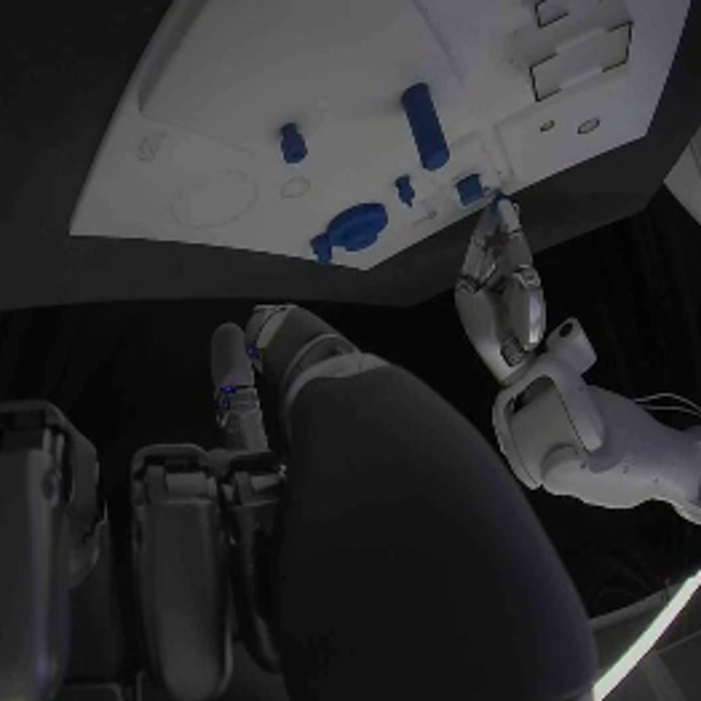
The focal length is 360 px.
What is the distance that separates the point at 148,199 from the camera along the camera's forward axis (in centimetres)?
20.2

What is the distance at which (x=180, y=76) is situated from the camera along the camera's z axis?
0.123 metres

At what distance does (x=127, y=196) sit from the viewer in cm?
19.0

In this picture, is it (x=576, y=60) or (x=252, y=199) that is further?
(x=252, y=199)

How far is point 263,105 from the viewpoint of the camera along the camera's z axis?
0.524 feet

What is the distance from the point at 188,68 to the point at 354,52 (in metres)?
0.073

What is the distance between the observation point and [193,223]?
0.828ft

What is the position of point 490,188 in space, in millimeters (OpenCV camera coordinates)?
(148, -138, 356)

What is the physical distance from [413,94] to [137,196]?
0.168m

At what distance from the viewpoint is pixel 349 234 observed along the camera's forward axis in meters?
0.339

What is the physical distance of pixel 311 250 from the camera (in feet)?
1.266

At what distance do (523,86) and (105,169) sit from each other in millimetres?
267

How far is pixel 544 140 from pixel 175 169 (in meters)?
0.298

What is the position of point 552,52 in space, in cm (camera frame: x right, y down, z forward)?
(11.4, -13.7, 16.5)

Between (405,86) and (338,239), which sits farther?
(338,239)

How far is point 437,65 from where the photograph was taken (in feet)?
0.561

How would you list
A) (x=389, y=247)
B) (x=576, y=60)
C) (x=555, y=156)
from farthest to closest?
(x=389, y=247) > (x=555, y=156) > (x=576, y=60)

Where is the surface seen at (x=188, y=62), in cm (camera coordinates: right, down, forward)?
(-6.1, -9.4, 11.9)

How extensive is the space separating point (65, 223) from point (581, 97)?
372 mm

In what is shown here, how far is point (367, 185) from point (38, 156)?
23.6 centimetres

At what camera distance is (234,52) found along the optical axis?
0.124m

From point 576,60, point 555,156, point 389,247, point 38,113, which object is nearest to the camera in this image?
point 38,113

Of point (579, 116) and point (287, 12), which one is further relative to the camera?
point (579, 116)
